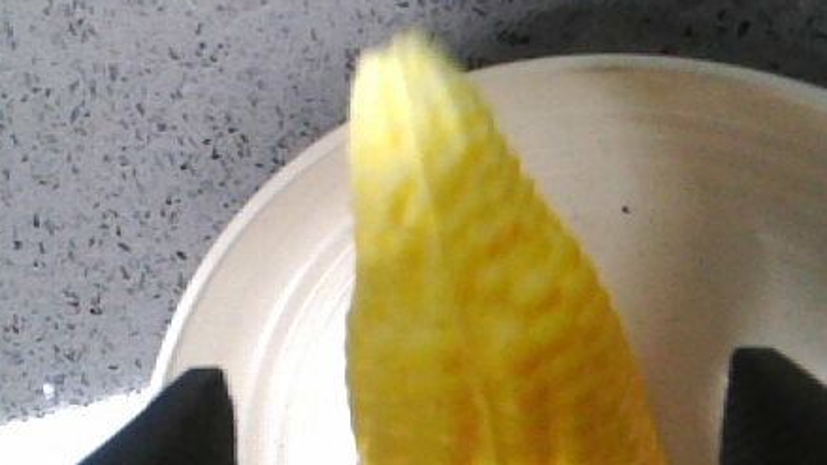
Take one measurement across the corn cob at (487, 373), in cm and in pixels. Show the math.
True size ≈ 4.2 cm
Endpoints: (350, 408), (626, 339)
Size in the image = sqrt((626 - 350)^2 + (408 - 339)^2) = 284 px
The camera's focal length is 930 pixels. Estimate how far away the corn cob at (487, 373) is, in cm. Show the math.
Distance = focal length * true size / size in the image = 930 * 4.2 / 284 = 13.8 cm
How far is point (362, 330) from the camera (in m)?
0.134
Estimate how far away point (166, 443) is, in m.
0.095
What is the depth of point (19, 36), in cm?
22.5
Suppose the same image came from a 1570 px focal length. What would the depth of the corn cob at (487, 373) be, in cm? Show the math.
Distance = focal length * true size / size in the image = 1570 * 4.2 / 284 = 23.2 cm
